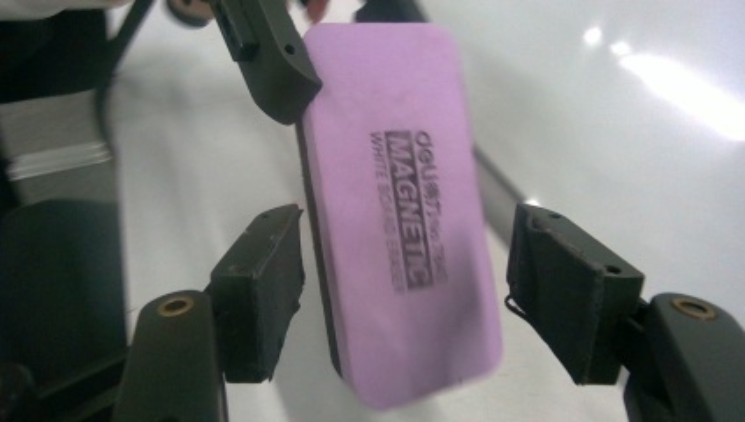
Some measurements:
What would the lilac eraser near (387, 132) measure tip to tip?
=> ~9 cm
